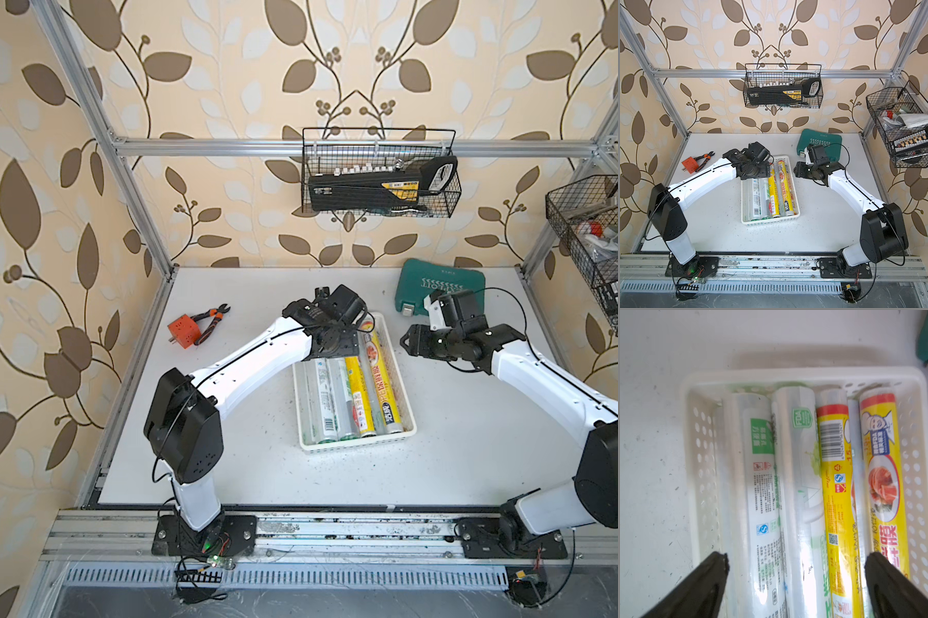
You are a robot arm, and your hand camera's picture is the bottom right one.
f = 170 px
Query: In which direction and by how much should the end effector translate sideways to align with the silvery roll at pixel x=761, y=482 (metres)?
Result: Left: 0.033 m.
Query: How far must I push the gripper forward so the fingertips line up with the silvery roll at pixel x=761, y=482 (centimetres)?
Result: About 7.3 cm.
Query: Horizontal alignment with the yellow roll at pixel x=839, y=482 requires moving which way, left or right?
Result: Right.
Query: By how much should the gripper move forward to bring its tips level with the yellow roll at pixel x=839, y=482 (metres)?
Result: About 0.095 m.
